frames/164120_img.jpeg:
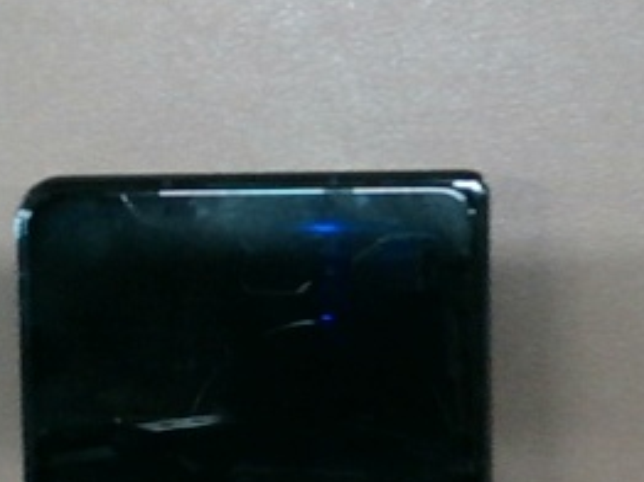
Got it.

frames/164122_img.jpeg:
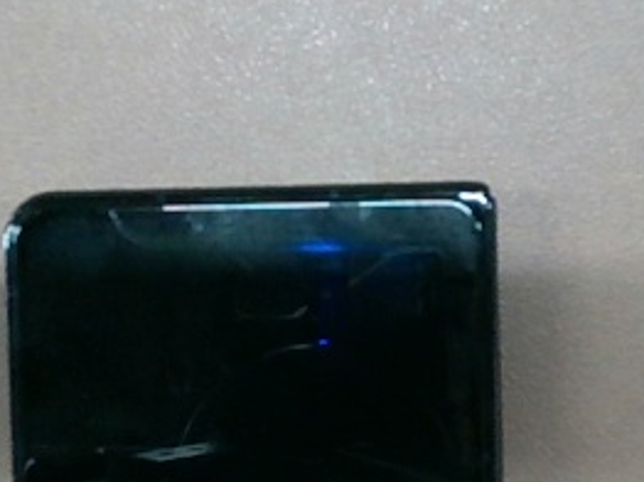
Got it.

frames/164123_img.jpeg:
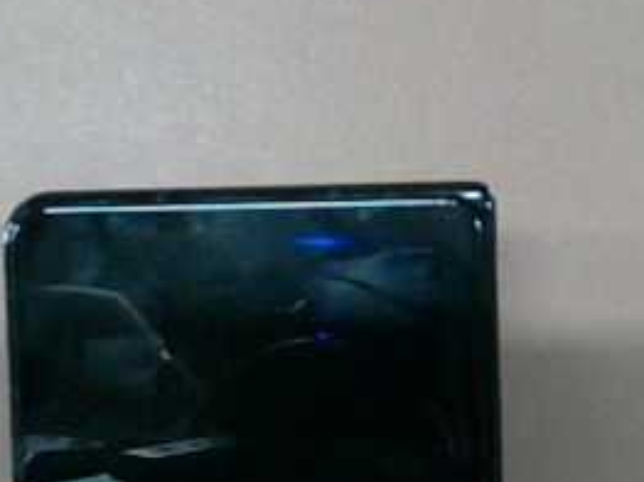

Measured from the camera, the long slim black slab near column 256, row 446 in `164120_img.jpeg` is 5.6 inches away.
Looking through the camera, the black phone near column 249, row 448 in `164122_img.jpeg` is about 5.3 inches away.
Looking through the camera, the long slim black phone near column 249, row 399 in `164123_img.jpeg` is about 5.3 inches away.
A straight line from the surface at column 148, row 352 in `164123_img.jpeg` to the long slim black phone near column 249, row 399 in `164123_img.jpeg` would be 0.6 inches long.
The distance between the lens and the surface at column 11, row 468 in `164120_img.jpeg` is 6.1 inches.
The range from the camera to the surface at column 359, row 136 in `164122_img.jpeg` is 5.7 inches.
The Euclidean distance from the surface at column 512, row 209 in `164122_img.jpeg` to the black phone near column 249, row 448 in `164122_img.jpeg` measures 2.1 inches.
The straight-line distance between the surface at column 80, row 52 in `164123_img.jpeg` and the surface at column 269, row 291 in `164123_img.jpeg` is 2.8 inches.
